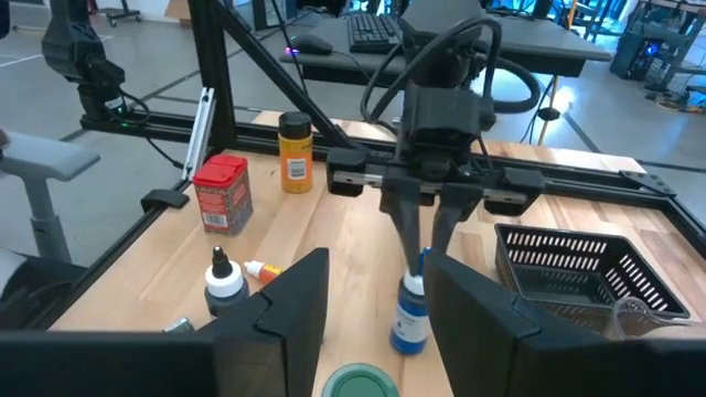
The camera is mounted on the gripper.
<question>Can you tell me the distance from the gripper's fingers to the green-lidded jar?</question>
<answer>12.7 cm.</answer>
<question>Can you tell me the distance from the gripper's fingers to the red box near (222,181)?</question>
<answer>34.0 cm.</answer>
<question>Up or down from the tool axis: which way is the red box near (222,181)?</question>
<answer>Down.</answer>
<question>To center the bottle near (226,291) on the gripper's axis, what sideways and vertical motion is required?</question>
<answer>10.7 cm left, then 10.7 cm down.</answer>
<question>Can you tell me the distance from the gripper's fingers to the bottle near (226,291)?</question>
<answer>20.4 cm.</answer>
